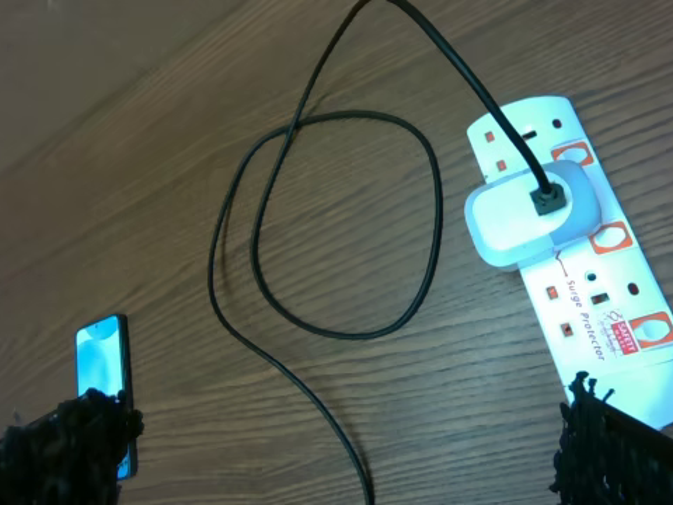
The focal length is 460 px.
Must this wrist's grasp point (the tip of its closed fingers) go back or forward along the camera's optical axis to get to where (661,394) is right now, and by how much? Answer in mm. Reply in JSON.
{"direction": "forward", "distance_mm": 134}

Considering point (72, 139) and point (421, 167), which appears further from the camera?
point (72, 139)

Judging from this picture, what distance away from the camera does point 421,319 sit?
0.33 m

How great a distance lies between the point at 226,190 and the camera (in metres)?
0.45

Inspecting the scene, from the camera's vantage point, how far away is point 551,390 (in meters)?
0.28

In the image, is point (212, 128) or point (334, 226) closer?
point (334, 226)

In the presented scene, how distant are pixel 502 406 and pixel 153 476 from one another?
33.0 cm

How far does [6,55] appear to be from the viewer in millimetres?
492

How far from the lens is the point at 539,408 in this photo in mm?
279

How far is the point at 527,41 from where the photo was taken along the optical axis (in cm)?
32.2

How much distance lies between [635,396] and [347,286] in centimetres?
20.2

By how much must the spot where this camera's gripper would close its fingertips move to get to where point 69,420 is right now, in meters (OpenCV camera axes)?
(-0.047, -0.006, -0.018)

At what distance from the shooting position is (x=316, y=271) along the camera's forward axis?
0.38m

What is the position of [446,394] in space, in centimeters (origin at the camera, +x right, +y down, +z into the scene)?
(7.5, 9.7, 30.8)

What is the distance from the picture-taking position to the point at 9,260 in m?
0.63

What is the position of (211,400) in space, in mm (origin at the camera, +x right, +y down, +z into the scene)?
(-112, 132, 410)

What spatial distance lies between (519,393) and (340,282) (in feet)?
0.50

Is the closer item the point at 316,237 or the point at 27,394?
the point at 316,237

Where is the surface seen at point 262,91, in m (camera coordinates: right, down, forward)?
(-0.072, -0.157, 0.446)

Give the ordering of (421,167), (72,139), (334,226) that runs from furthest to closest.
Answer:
(72,139)
(334,226)
(421,167)

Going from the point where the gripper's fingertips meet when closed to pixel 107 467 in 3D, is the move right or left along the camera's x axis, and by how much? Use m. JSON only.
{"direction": "left", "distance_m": 0.046}

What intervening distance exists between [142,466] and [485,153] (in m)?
0.42

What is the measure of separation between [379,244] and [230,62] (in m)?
0.27

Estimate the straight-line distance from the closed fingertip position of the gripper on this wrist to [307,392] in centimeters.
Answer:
25.9

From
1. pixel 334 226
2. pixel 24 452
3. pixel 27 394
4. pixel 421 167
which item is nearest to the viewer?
pixel 24 452

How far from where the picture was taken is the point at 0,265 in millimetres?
641

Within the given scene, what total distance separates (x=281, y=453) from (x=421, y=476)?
117 mm
